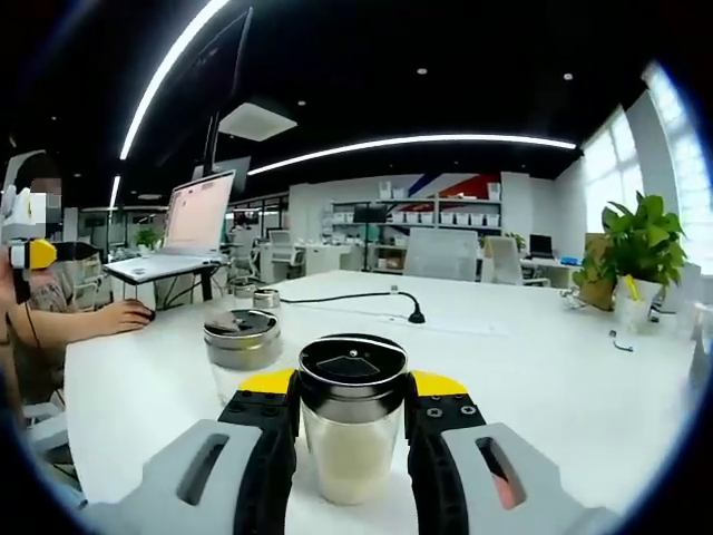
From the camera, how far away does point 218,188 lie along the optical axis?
56.0 centimetres

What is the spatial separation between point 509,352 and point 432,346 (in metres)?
0.14

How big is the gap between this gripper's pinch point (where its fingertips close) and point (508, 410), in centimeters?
20.4

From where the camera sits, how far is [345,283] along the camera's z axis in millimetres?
903

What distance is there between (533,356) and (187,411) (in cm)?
49.9

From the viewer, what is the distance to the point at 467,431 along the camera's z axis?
5.1 cm

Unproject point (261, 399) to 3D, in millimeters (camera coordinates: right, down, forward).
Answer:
(-35, 50, 74)

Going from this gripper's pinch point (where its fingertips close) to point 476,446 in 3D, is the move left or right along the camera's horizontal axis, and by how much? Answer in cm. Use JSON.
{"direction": "right", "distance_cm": 2.2}

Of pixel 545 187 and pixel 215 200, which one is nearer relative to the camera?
pixel 215 200

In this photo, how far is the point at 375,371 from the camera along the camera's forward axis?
0.305 feet

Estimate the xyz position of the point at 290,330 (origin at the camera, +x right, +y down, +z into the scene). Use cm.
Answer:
(-12.4, 12.4, 43.5)

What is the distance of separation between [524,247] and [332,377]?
361.7 centimetres

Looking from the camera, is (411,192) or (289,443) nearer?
(289,443)

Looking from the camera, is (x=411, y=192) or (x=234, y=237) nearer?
(x=234, y=237)

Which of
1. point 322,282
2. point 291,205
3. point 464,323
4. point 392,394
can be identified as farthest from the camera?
point 291,205

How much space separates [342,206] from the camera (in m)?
5.50

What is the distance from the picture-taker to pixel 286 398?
7.8 cm

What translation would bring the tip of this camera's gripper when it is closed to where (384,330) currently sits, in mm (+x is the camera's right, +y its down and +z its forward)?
(50, 72, 326)

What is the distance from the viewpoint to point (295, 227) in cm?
578.3

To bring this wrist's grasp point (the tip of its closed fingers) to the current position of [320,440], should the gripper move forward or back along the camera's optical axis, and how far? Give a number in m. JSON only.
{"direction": "back", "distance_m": 0.033}

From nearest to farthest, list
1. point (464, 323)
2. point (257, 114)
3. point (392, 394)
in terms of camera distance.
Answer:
point (392, 394) < point (464, 323) < point (257, 114)

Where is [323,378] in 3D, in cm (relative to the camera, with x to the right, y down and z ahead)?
(-1.2, 4.6, 8.8)

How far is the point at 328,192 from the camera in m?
5.62

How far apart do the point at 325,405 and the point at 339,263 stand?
368.4 cm

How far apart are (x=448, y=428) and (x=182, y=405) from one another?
27.5 centimetres

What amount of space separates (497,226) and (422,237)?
145.20 inches

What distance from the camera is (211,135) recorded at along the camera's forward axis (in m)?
0.60
